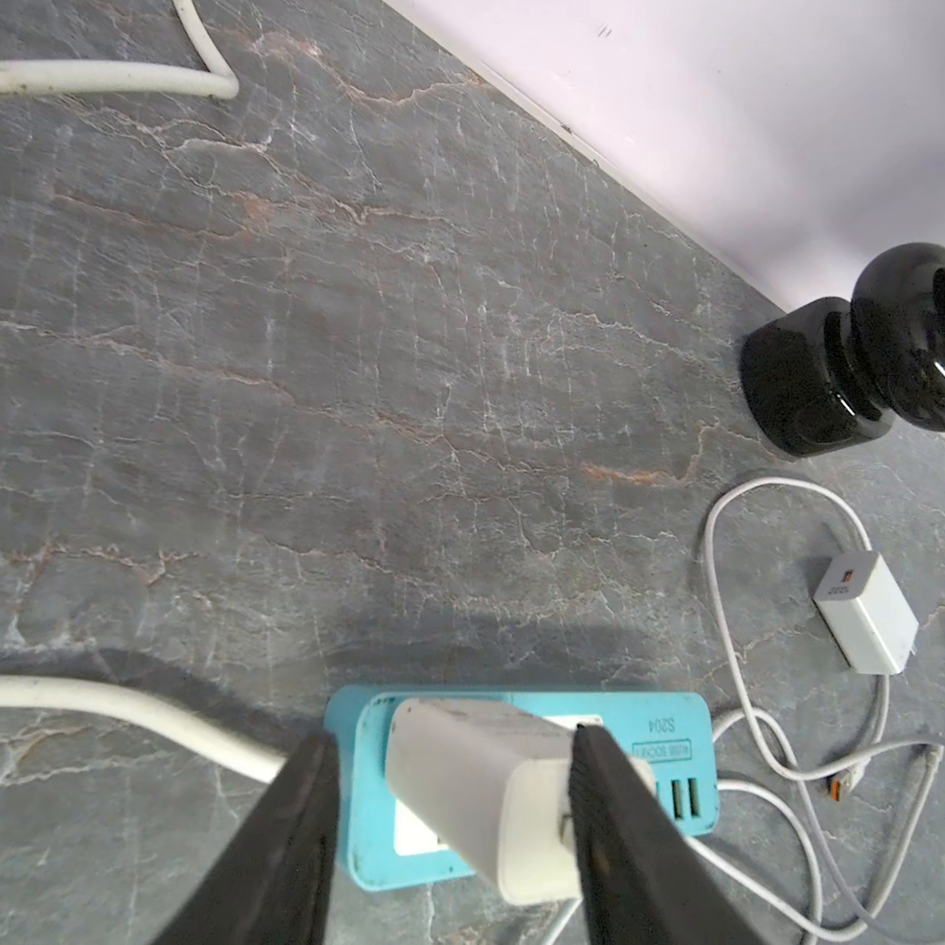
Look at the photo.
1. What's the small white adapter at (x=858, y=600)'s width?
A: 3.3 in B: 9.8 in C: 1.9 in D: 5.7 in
C
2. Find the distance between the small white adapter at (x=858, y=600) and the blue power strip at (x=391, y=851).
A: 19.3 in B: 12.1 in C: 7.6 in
B
